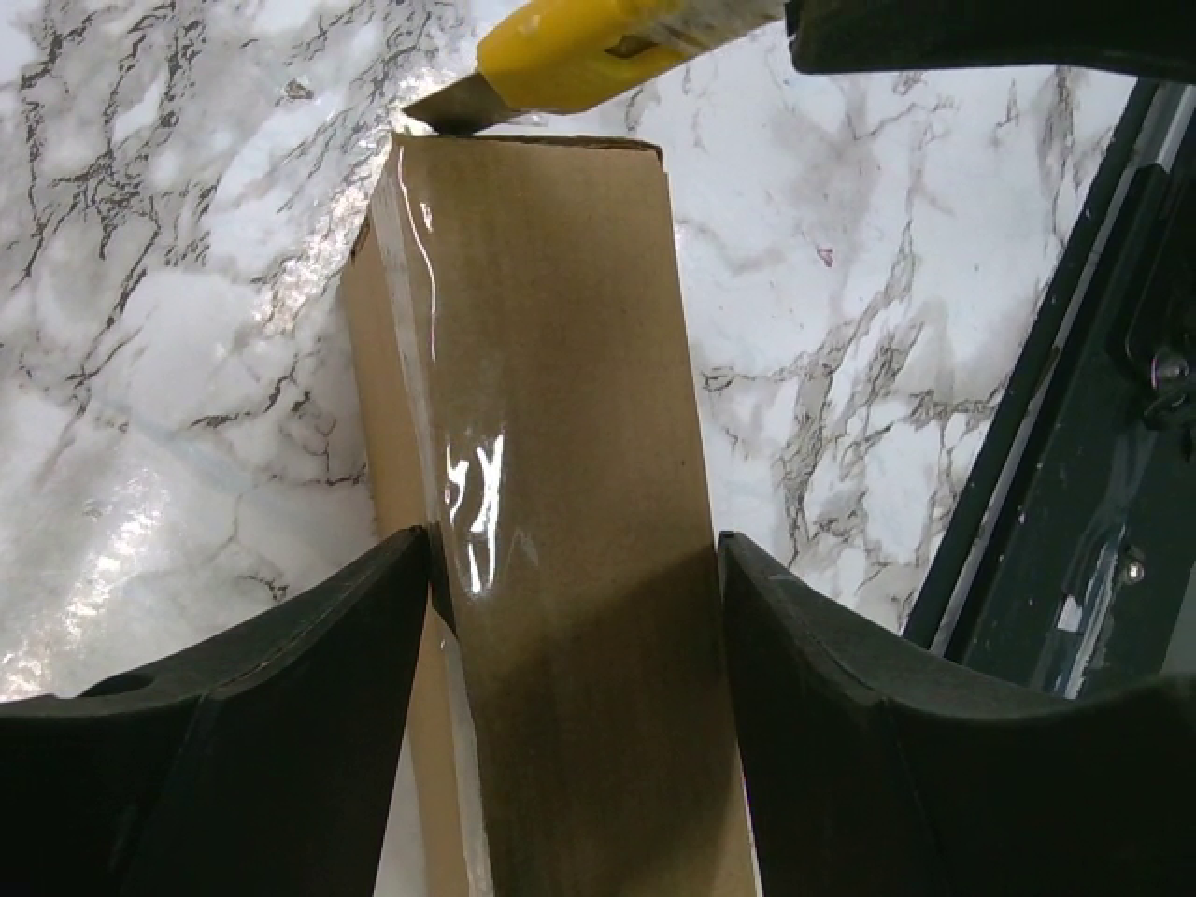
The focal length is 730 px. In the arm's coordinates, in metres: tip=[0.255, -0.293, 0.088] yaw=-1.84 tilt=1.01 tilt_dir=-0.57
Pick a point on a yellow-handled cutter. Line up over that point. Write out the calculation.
Yellow-handled cutter: pixel (557, 56)
Spot straight below the gripper: (571, 549)
Error right in the image ≈ -0.025 m
Error up in the image ≈ 0.065 m
Image right, in the arm's axes = (cos(yaw), sin(yaw)) = (cos(-1.84), sin(-1.84)) = (-0.266, -0.964)
Image up, in the arm's axes = (-sin(yaw), cos(yaw)) = (0.964, -0.266)
Move = error right · image right + error up · image up = -0.025 · (-0.266, -0.964) + 0.065 · (0.964, -0.266) = (0.069, 0.007) m
Goal = tip + move = (0.255, -0.293) + (0.069, 0.007) = (0.324, -0.286) m
Distance to move = √(0.069² + 0.007²) = 0.069 m
Lined up before moving (within 0.02 m)? 0.069 ≥ 0.02, so no
